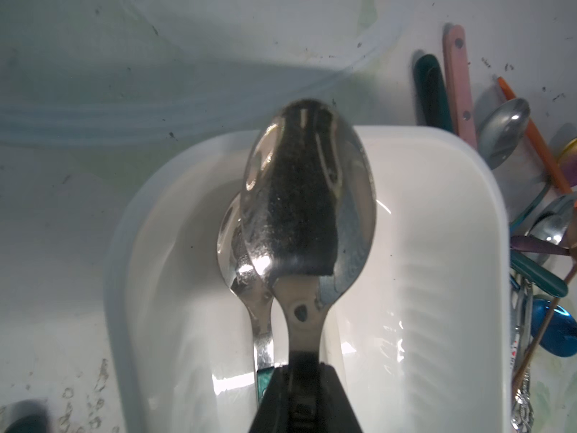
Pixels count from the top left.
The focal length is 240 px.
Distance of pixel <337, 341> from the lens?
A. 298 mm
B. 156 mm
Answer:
B.
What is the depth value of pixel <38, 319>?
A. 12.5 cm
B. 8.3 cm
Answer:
A.
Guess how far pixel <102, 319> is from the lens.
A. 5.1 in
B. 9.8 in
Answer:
A.
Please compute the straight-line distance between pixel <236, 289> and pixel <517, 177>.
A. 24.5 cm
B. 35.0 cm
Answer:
A.
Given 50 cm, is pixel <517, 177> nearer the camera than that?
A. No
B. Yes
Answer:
B.
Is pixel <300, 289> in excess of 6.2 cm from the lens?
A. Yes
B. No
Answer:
A.
